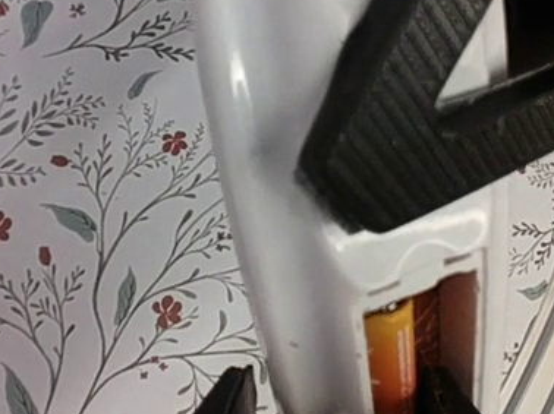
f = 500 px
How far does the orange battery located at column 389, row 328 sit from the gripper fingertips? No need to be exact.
approximately 3 cm
